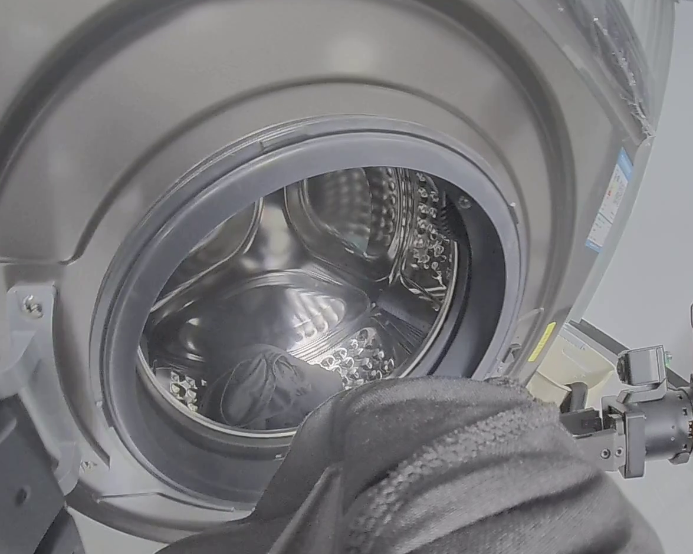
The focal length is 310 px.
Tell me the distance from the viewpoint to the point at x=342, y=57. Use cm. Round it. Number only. 12
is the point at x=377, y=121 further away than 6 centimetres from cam Yes.
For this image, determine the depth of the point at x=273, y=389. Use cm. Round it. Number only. 38
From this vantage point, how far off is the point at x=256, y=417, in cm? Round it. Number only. 36
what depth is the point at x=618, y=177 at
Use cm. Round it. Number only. 25
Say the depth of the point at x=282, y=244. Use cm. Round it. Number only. 44
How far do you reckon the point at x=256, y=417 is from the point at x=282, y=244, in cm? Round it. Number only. 24
